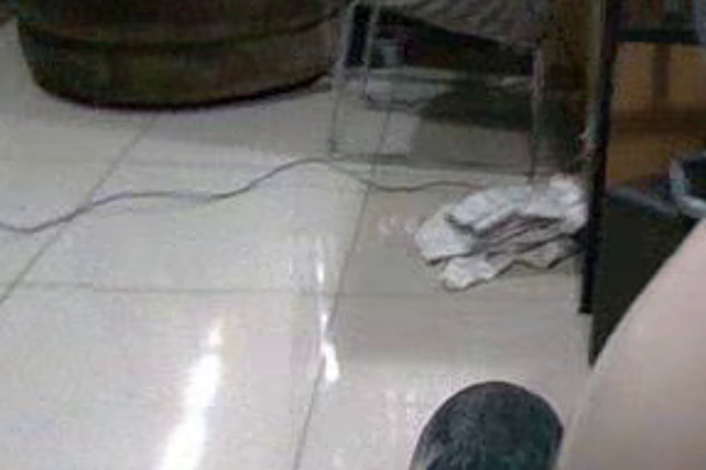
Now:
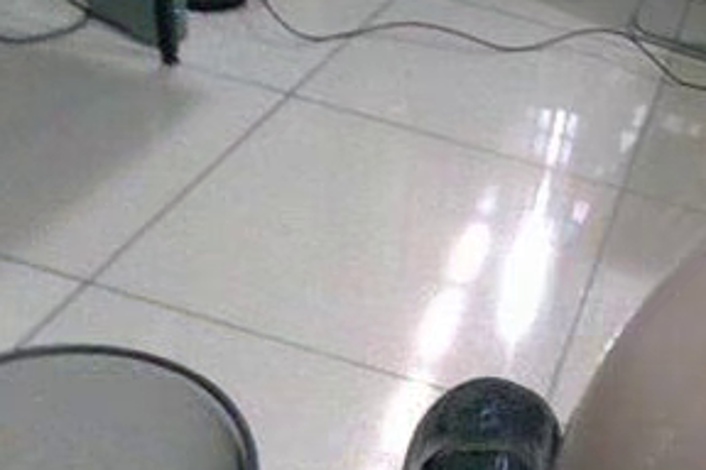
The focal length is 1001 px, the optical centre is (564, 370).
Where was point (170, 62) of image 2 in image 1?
out of view
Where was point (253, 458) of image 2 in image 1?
out of view
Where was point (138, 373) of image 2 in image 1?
out of view
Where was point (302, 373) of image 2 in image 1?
out of view
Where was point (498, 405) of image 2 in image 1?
on the gripper
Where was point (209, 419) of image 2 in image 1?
out of view
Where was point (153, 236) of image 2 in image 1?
out of view
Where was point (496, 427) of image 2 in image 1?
on the gripper
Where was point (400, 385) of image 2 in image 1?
out of view
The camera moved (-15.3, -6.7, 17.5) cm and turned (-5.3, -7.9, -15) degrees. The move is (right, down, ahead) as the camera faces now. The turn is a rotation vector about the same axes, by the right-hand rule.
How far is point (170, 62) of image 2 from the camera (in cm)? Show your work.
Match in image 1: out of view, so can't triangulate
Depth ≈ 138.4 cm
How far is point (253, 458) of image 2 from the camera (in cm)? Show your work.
Match in image 1: out of view, so can't triangulate
Depth ≈ 62.4 cm
